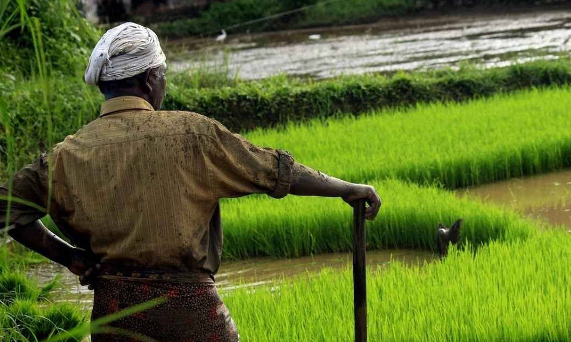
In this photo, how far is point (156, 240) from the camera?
4437 mm

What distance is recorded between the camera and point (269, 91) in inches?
676

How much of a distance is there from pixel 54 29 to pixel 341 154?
287cm

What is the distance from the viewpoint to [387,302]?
24.1 ft

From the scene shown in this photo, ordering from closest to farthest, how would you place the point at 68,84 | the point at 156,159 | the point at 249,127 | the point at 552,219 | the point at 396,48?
the point at 156,159 → the point at 552,219 → the point at 68,84 → the point at 249,127 → the point at 396,48

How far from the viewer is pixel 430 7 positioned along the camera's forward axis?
1774 inches

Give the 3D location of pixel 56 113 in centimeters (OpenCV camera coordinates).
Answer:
(-156, -40, 1250)

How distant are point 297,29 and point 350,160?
33675 millimetres

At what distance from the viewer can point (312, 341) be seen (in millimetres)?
6657

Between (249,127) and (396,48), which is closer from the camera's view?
(249,127)

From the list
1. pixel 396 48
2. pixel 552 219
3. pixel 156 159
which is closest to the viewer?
pixel 156 159

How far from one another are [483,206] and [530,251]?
8.27 feet

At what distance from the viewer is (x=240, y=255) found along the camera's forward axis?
36.5 ft

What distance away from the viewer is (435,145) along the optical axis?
545 inches

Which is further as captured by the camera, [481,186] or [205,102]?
[205,102]

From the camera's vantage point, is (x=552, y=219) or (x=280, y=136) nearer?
(x=552, y=219)

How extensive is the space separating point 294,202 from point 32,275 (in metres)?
1.95

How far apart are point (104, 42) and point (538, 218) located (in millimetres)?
6728

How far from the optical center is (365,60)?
30202mm

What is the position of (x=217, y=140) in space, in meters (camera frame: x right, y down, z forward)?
(-0.17, -0.07, 4.47)

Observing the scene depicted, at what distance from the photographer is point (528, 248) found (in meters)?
8.74

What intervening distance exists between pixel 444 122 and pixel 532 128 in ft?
3.77

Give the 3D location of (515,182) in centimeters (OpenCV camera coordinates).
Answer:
(168, 9, 1333)
